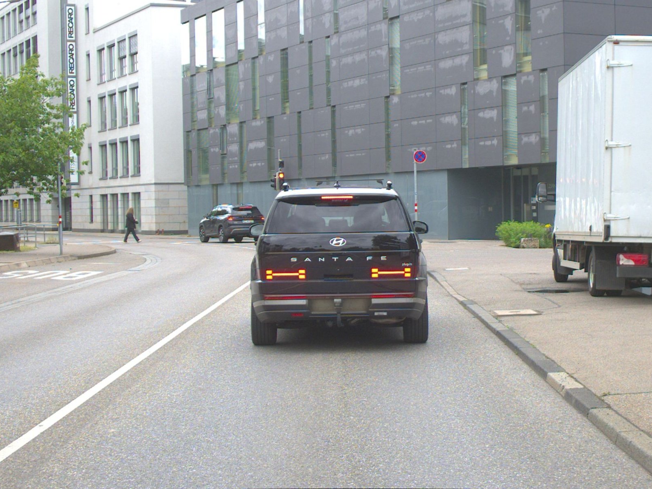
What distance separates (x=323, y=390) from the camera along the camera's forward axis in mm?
11519

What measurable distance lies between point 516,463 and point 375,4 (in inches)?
2111

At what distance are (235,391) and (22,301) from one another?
13.7 metres

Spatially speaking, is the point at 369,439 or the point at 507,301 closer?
the point at 369,439

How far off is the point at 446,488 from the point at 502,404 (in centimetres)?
304

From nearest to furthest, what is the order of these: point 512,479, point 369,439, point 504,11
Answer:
1. point 512,479
2. point 369,439
3. point 504,11

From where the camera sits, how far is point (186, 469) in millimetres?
8275

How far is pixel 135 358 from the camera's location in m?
14.2

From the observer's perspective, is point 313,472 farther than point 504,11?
No

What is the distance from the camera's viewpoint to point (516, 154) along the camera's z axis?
165 ft

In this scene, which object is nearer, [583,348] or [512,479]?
[512,479]

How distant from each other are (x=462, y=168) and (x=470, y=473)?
46961 mm

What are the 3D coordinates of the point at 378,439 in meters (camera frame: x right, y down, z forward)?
(0.35, 1.27, 9.14)

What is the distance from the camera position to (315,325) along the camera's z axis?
46.6ft

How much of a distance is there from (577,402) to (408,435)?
73.0 inches

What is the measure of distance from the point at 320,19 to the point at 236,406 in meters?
56.6

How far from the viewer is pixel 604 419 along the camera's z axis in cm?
952

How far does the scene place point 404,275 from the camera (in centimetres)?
1374

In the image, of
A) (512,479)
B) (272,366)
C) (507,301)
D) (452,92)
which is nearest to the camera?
(512,479)

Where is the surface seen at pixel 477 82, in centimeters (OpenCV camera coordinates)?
(579, -611, 5309)

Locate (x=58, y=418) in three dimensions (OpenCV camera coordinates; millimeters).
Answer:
(-1963, 1264, 10263)

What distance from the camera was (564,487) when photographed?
302 inches

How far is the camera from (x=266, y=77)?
2883 inches
